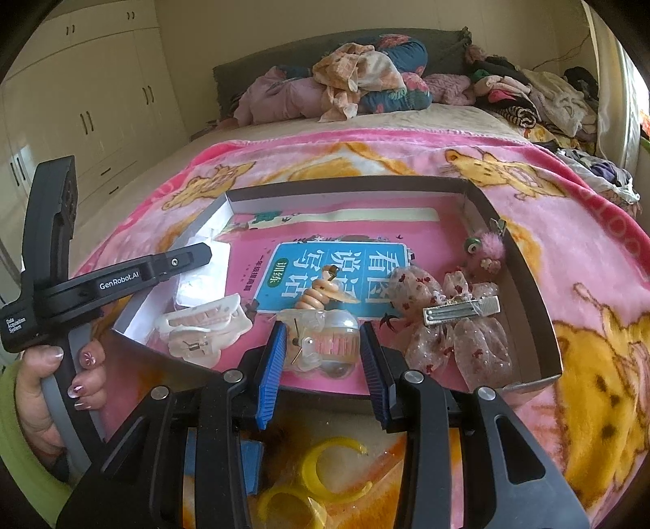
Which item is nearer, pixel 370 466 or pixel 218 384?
pixel 218 384

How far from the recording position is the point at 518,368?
106 millimetres

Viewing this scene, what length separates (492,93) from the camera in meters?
0.903

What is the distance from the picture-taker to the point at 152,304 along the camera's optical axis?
0.191 m

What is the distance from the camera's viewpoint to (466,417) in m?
0.060

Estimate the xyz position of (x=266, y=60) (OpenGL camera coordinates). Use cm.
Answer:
(-46.7, 169.7, -149.2)

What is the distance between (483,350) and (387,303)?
0.261ft

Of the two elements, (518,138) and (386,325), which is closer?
(386,325)

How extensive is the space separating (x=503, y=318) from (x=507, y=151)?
47.0cm

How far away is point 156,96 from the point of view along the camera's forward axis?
172.7 centimetres

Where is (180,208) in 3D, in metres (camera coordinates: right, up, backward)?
(-0.266, 0.109, -0.403)

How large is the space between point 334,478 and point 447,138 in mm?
637

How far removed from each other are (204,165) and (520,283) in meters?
0.715

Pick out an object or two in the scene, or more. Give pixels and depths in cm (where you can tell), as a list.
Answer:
- shallow cardboard box [512,263]: 14.4 cm
- metal clip [459,313]: 12.3 cm
- orange spiral hair tie [320,295]
- pink pompom charm [490,250]: 15.2 cm

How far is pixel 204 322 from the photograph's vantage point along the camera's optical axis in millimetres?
153

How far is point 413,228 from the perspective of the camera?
0.236 meters

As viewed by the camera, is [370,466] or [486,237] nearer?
[370,466]

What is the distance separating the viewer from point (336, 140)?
52.9 cm
